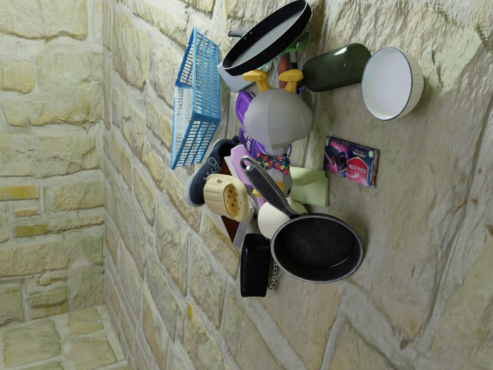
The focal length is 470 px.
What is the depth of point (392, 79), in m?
0.76
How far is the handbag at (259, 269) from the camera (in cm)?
126.7
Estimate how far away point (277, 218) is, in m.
1.05
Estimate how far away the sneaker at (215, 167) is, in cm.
134.4
